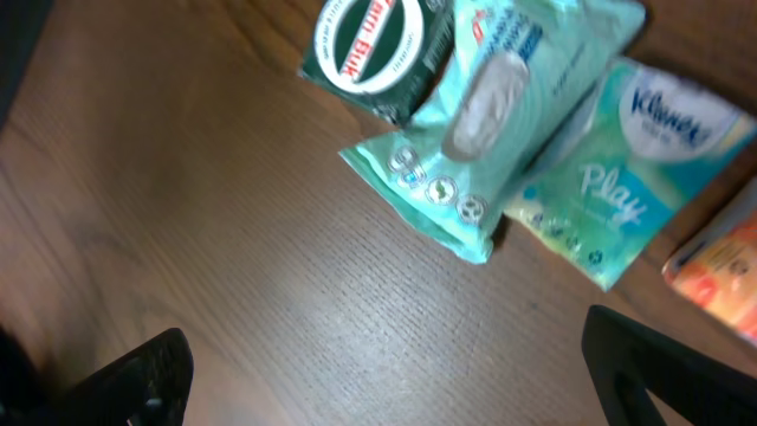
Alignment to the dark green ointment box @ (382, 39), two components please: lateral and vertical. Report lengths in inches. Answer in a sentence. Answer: 0.1 inches to the right and 2.8 inches up should do it.
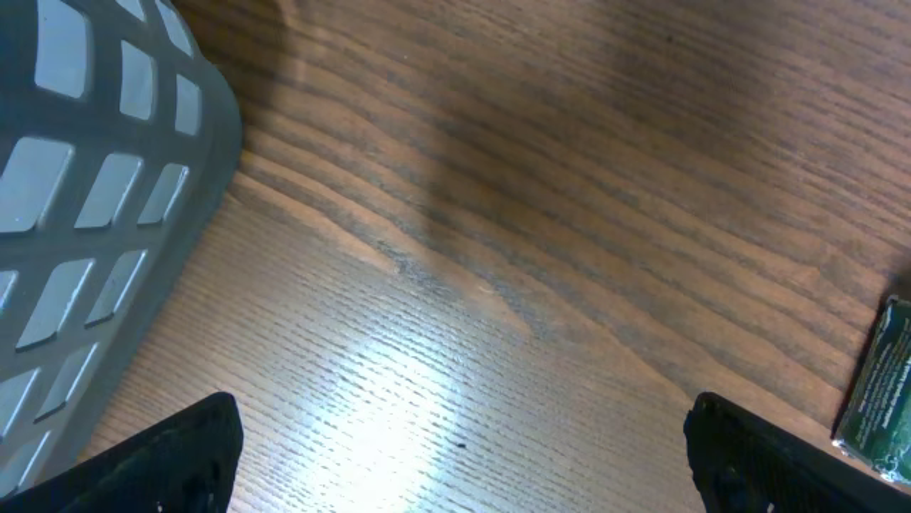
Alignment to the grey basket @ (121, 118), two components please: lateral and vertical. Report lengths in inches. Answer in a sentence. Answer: 3.5 inches to the left and 2.0 inches up should do it.
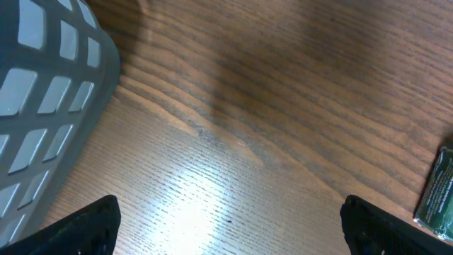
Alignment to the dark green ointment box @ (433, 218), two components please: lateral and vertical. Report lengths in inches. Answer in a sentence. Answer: 6.1 inches to the right and 2.5 inches down should do it.
